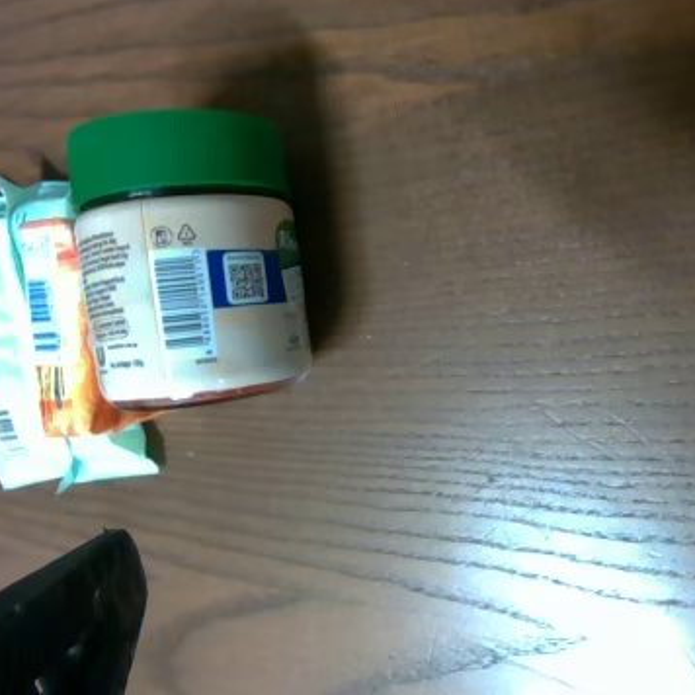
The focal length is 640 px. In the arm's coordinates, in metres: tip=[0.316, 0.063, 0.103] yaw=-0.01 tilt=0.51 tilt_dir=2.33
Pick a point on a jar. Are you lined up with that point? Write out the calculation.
Jar: at (184, 229)
Going straight down, the gripper lands at: (578, 428)
Offset right in the picture: about -0.102 m
Offset up in the picture: about 0.060 m
Picture right, in the arm's axes = (cos(yaw), sin(yaw)) = (cos(-0.01), sin(-0.01)) = (1.000, -0.010)
Picture up, in the arm's axes = (-sin(yaw), cos(yaw)) = (0.010, 1.000)
Move = offset right * picture right + offset up * picture up = -0.102 * (1.000, -0.010) + 0.060 * (0.010, 1.000) = (-0.101, 0.061) m
New position = tip + move = (0.316, 0.063) + (-0.101, 0.061) = (0.215, 0.124) m
Length of the move = sqrt((-0.101)^2 + 0.061^2) = 0.118 m
Lined up (within 0.02 m)? 0.118 >= 0.02, so no
